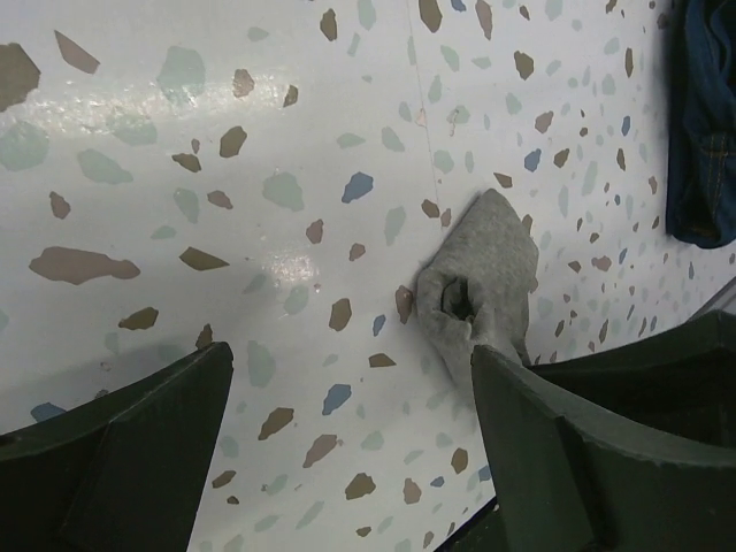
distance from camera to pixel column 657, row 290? roughly 422 mm
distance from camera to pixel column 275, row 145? roughly 184 mm
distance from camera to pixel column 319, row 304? roughly 208 mm
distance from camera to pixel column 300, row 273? roughly 200 mm
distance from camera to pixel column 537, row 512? roughly 91 mm
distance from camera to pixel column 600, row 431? roughly 78 mm
